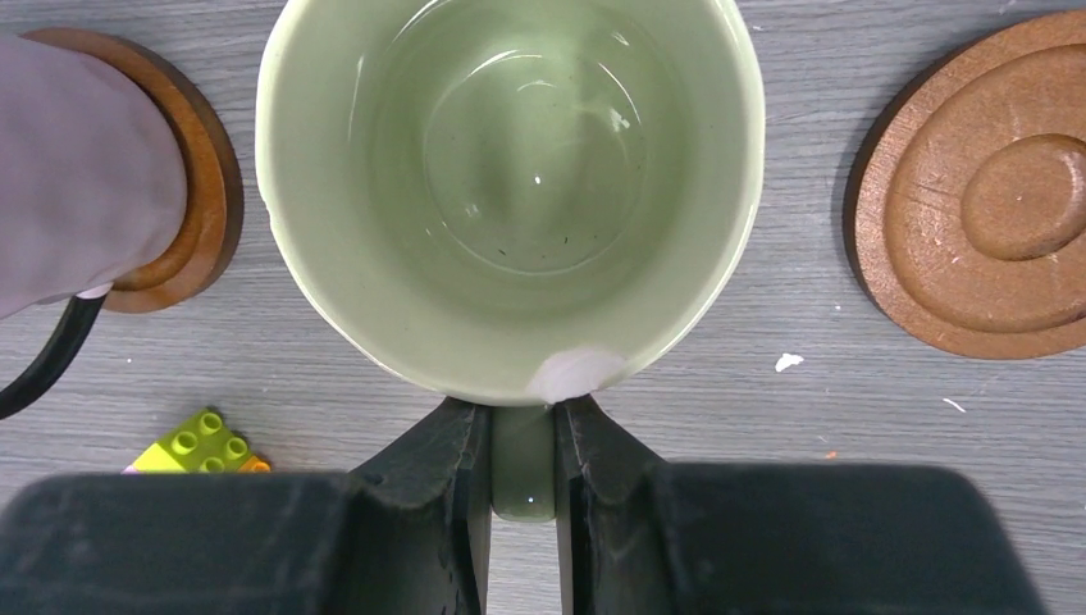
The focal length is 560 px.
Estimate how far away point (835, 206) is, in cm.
19.4
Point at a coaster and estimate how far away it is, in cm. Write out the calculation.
Position in the image: (967, 182)
Opposite edges: (965, 49), (965, 355)
Apparent size = 355 - 49 = 306 px
Actual size: about 10.1 cm
Depth = focal length * actual size / apparent size = 560 * 10.1 / 306 = 18.5 cm
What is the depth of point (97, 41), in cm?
20.1
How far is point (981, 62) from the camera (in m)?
0.165
